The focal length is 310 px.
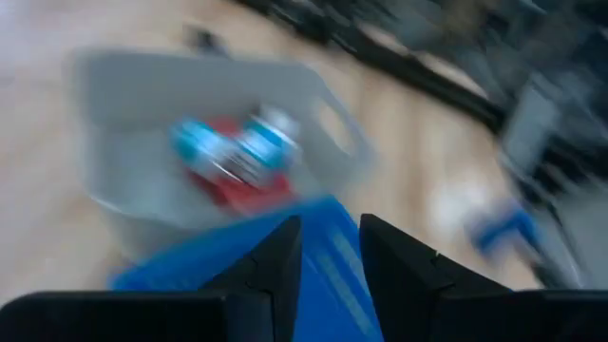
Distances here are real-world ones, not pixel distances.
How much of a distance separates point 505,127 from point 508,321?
59.4 cm

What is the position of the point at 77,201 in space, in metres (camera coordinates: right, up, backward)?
(-0.166, -0.020, -0.221)

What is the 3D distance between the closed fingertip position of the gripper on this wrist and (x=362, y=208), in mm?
214

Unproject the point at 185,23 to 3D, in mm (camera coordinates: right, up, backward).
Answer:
(-166, 208, -421)

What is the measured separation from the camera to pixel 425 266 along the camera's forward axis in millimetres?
67

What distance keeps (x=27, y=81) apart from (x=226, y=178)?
20.7 centimetres

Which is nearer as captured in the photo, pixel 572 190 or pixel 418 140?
pixel 418 140

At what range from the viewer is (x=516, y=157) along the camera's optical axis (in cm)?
48.2

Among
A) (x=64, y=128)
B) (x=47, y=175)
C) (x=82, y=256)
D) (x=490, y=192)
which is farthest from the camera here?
(x=490, y=192)

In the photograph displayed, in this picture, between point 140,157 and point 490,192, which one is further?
point 490,192

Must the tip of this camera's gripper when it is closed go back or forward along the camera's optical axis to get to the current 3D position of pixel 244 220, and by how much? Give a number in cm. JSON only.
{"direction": "forward", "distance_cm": 8.8}

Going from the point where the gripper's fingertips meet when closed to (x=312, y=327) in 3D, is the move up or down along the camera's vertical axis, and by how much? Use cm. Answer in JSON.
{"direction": "down", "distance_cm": 9.2}

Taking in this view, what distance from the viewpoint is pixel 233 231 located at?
195 mm

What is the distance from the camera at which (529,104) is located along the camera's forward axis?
0.486m

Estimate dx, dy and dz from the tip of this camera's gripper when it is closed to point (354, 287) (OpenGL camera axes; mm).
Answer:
(26, -66, -120)

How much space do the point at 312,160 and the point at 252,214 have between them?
123mm

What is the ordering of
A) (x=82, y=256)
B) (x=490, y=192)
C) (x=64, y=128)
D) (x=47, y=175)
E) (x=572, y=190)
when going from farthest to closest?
(x=572, y=190), (x=490, y=192), (x=64, y=128), (x=47, y=175), (x=82, y=256)

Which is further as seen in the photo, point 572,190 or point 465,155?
point 572,190

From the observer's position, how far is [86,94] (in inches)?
8.15

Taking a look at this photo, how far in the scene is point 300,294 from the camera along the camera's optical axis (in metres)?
0.234

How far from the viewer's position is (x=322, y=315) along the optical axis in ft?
0.751

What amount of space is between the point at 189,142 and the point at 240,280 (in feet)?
0.594

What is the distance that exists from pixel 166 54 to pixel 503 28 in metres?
0.513

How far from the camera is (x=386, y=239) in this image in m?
0.083

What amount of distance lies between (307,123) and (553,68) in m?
0.430

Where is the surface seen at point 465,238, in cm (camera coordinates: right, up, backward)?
(18.0, -7.3, -34.4)

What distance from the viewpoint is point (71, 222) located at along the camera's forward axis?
21.1 centimetres
